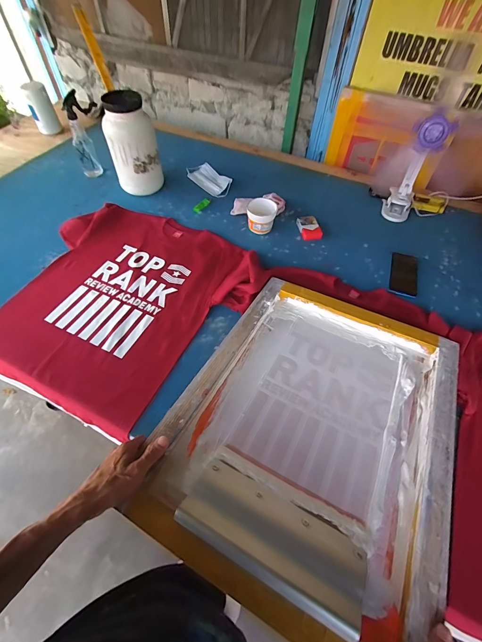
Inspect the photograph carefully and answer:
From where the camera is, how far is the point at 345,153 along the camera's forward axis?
1.249 metres

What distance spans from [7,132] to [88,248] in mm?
968

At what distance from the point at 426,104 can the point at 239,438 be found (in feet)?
4.106

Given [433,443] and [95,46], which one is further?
[95,46]

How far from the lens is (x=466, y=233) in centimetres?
98.2

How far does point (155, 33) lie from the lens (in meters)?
1.385

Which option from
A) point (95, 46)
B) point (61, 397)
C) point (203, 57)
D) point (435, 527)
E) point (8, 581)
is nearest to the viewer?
point (8, 581)

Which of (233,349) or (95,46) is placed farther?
(95,46)

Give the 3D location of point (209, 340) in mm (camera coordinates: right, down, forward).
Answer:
(-77, 46, 727)

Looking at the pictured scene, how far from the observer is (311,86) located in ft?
4.047

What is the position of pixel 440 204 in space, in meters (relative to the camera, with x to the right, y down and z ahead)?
(0.688, -0.402, 1.035)

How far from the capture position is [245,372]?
638mm

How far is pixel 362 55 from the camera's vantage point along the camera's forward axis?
3.435 ft

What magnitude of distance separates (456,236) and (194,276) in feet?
2.818

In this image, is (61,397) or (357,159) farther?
(357,159)

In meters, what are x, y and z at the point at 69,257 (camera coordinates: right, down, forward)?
(-0.495, -0.184, 0.865)

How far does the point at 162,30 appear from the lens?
137.0cm

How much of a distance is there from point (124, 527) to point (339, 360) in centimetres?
115.3

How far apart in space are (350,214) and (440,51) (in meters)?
0.565

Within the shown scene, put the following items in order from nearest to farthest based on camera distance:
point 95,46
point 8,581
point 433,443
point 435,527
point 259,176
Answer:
point 8,581 → point 435,527 → point 433,443 → point 95,46 → point 259,176

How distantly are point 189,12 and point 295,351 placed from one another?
1535mm

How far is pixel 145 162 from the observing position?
0.975 metres

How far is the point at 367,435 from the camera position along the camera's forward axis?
554 mm
